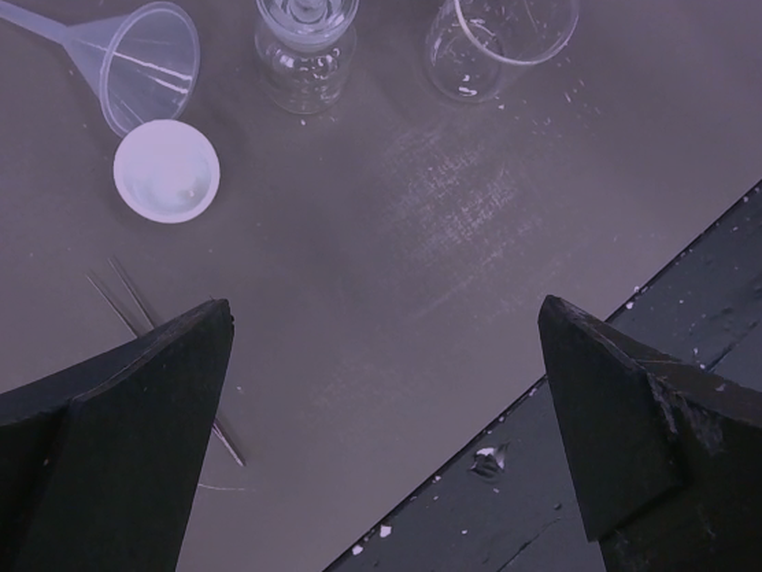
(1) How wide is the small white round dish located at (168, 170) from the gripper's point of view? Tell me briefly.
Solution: 4.6 cm
